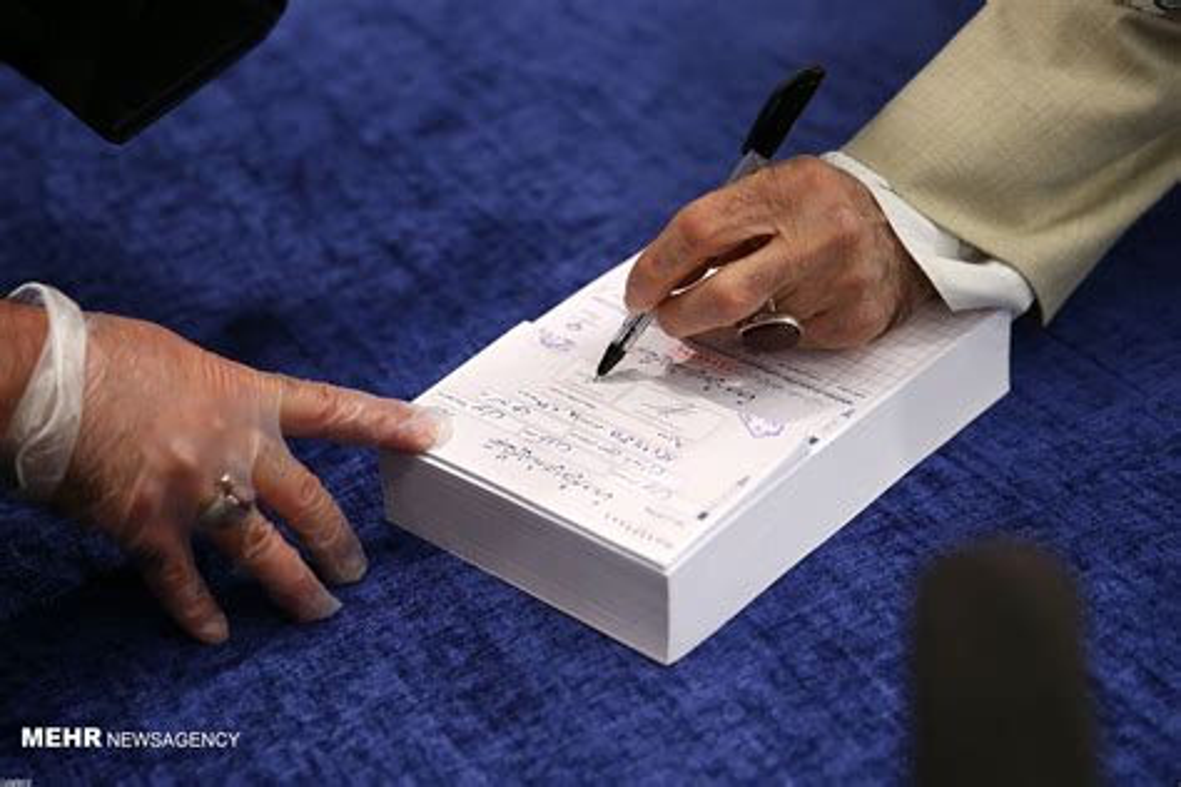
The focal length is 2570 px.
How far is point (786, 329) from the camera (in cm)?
95.4
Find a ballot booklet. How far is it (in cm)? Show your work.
Location: (676, 457)
Edges: (387, 516), (1005, 387)
Size in the image = √((1005 − 387)² + (516 − 387)²) = 631 px
True size ≈ 22.8 cm
Depth = focal length × true size / size in the image = 2570 × 22.8 / 631 = 92.9 cm
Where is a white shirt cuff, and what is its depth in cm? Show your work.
Location: (943, 252)
Edges: (825, 155), (1017, 315)
Size in the image = √((1017 − 825)² + (315 − 155)²) = 250 px
True size ≈ 9.5 cm
Depth = focal length × true size / size in the image = 2570 × 9.5 / 250 = 97.7 cm
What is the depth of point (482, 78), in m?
1.268
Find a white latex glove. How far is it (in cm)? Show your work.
Location: (210, 439)
Edges: (85, 409), (360, 544)
Size in the image = √((360 − 85)² + (544 − 409)²) = 306 px
True size ≈ 10.7 cm
Depth = focal length × true size / size in the image = 2570 × 10.7 / 306 = 89.9 cm
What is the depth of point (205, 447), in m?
0.897
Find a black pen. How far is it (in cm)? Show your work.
Location: (743, 168)
Edges: (601, 374), (815, 65)
Size in the image = √((815 − 601)² + (374 − 65)²) = 376 px
True size ≈ 14.2 cm
Depth = focal length × true size / size in the image = 2570 × 14.2 / 376 = 97.1 cm
